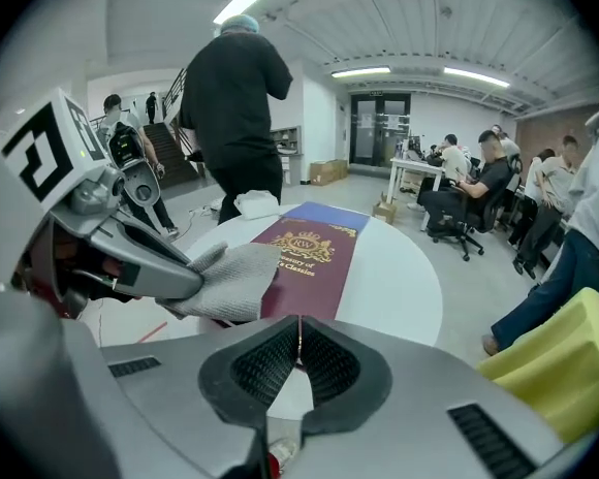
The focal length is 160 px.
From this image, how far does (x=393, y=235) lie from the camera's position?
0.34 m

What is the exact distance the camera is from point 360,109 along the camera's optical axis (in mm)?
3820

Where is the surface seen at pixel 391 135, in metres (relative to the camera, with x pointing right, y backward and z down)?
(2.678, -3.669, -3.015)

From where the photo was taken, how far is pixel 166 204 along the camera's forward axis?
7.300ft

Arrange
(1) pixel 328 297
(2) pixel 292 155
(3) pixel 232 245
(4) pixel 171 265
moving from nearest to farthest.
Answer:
(4) pixel 171 265 < (1) pixel 328 297 < (3) pixel 232 245 < (2) pixel 292 155

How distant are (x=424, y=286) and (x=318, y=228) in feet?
0.69

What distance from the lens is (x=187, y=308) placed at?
12.0 cm

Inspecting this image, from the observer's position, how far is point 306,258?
0.21 m

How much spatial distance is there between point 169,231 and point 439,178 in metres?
3.36

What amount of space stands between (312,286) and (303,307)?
0.03 metres

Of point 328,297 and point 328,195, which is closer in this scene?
point 328,297

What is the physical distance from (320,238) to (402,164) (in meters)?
1.78

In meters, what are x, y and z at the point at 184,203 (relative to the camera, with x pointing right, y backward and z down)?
(-2.089, -2.443, -0.645)

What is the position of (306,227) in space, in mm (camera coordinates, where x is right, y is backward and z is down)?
(12, -283, -22)

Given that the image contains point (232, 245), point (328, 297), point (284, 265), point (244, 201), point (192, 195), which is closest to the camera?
point (328, 297)

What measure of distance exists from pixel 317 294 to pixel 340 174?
167.53 inches

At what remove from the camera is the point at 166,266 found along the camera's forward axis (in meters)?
0.10

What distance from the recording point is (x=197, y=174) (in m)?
4.23

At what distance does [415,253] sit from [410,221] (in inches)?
77.32

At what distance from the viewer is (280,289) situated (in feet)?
0.55

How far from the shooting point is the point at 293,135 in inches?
116.62

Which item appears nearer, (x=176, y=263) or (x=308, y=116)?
(x=176, y=263)

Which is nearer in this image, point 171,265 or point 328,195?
point 171,265
